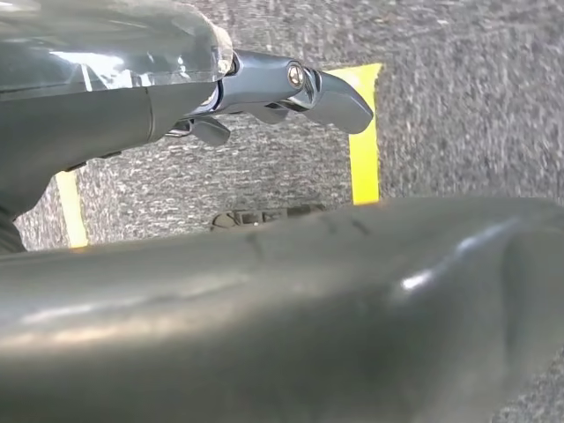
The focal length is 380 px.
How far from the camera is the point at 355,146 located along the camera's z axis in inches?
13.60

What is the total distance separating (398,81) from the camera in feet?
1.07

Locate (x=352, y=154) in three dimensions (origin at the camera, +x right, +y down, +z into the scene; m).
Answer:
(0.064, -0.052, 0.348)

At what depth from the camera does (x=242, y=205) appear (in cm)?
38.5

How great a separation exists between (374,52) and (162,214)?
0.874ft

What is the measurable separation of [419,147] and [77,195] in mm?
374

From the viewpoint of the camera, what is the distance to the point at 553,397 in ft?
1.10

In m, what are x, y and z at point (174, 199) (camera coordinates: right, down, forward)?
(-0.116, -0.013, 0.405)

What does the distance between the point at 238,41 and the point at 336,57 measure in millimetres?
95

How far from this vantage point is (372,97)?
33.3cm

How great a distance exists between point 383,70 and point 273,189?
147 millimetres

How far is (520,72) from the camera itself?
0.30m

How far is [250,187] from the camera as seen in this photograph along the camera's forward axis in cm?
38.0

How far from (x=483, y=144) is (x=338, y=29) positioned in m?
0.16

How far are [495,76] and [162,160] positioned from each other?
0.32m

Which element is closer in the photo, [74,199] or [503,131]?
[503,131]

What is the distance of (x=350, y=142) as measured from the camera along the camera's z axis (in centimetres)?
34.7

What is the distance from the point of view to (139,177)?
41.2 centimetres

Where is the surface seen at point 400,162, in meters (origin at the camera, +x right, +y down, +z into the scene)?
(0.104, -0.043, 0.337)
